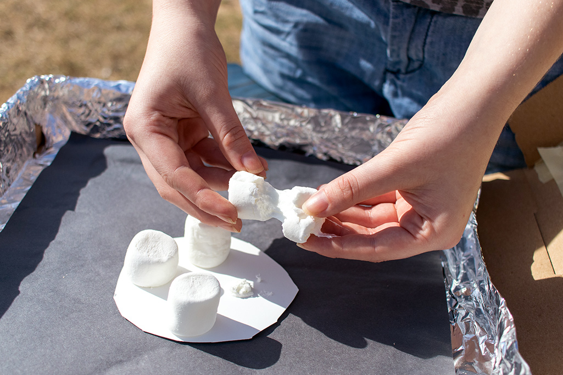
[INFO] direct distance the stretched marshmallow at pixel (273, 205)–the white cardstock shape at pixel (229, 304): 74 millimetres
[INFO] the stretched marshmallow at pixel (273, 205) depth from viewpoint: 357 millimetres
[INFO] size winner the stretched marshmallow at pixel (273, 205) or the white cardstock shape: the white cardstock shape
